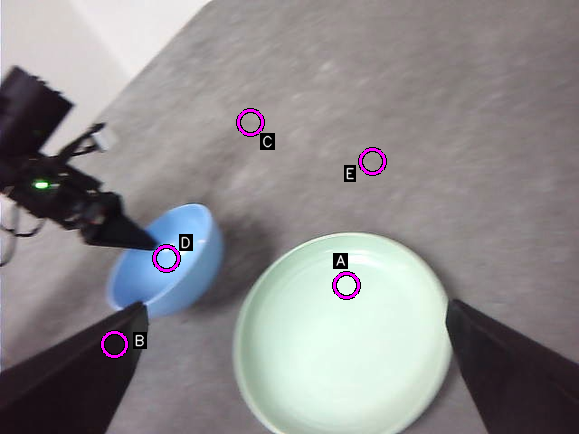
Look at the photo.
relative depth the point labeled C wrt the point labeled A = 21 cm
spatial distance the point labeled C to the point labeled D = 26 cm
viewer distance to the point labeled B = 10 cm
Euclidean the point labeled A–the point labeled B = 33 cm
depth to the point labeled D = 49 cm
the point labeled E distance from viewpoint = 50 cm
